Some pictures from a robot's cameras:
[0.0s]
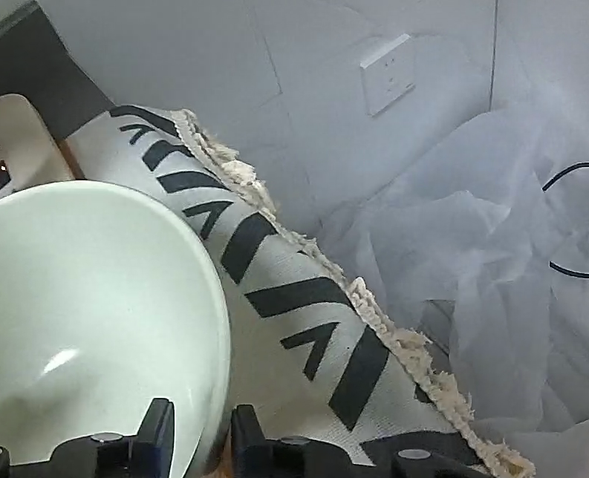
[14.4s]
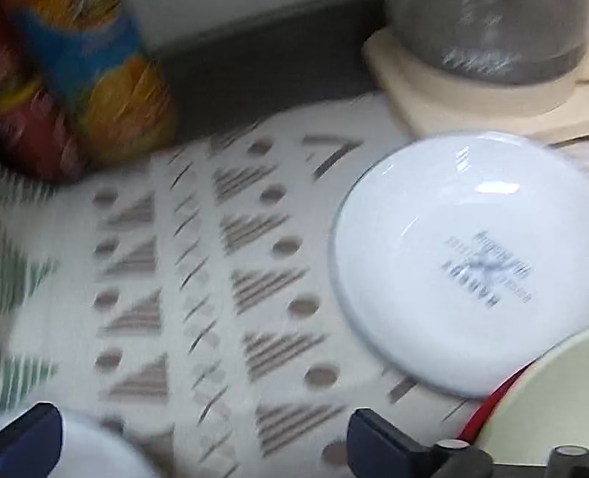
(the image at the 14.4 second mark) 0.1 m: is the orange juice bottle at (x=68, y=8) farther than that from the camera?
Yes.

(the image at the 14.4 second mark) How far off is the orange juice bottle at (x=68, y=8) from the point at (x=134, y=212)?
0.154 m.

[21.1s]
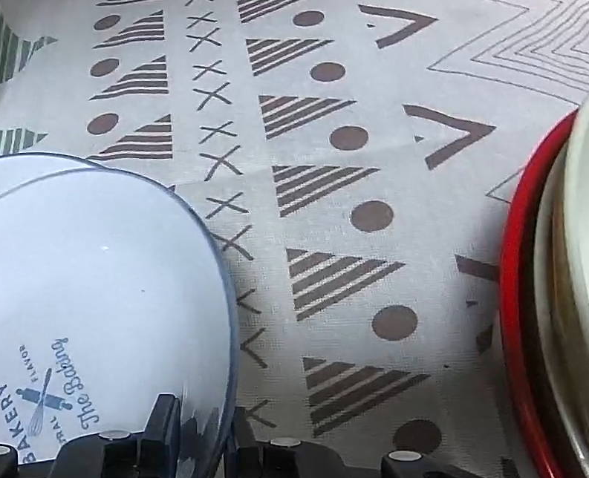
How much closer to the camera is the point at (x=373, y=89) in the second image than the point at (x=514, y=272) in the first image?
0.287 m.

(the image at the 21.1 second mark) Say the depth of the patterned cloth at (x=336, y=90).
0.272 m.

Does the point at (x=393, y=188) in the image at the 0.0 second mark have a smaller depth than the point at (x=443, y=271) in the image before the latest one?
No.

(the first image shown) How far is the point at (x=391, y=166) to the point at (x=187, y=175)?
0.574 m.

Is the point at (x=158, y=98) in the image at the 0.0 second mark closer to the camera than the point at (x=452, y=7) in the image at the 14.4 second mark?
No.

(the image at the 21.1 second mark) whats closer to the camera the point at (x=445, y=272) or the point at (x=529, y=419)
The point at (x=529, y=419).

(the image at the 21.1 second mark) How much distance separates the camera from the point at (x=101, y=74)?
0.299 m.

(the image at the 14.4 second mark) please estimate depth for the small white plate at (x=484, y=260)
0.312 m.

